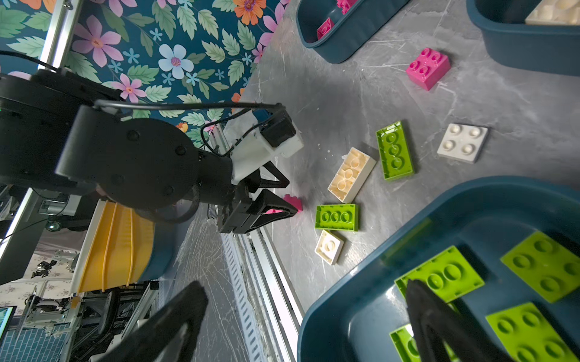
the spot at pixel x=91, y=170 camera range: 13.0cm
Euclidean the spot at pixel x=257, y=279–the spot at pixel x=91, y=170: 29.7cm
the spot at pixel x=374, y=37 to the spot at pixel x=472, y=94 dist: 17.9cm
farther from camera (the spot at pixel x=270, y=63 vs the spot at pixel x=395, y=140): The spot at pixel x=270, y=63
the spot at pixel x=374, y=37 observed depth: 32.2cm
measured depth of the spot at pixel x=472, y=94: 21.1cm
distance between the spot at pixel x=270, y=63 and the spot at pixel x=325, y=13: 20.9cm
